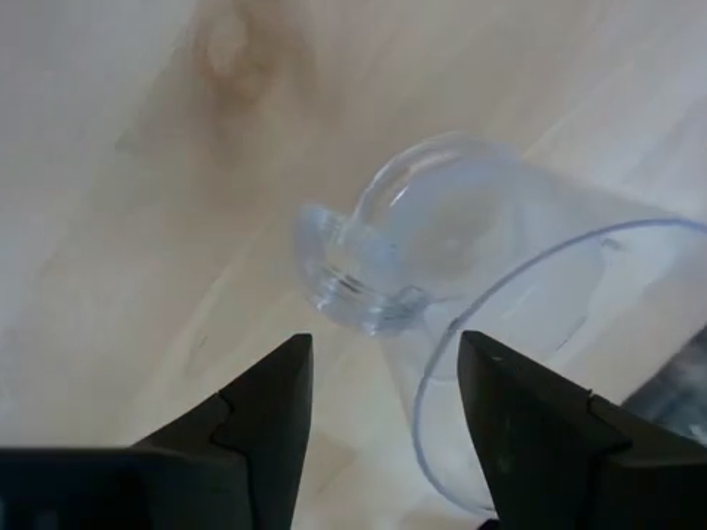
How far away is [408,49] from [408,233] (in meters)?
0.061

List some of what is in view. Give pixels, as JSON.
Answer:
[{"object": "clear glass", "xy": [520, 295]}]

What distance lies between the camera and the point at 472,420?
9.2cm

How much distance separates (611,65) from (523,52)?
0.107ft

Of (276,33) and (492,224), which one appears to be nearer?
(276,33)

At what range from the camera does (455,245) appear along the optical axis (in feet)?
0.595

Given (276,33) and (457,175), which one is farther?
(457,175)

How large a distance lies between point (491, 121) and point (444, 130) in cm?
1.6

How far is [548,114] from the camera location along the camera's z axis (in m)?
0.164

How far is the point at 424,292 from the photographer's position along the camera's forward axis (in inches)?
7.35

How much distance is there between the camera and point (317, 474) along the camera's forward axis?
0.739 ft

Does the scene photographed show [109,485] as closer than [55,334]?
Yes

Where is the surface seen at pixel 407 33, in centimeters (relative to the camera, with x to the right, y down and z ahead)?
(1.6, -6.9, 14.3)

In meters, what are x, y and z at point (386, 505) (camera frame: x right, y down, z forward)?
(0.017, 0.126, 0.247)

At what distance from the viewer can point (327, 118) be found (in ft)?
0.491

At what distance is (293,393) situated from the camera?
9.0 cm

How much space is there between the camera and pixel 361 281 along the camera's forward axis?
7.07 inches

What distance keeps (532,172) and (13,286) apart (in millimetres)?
183
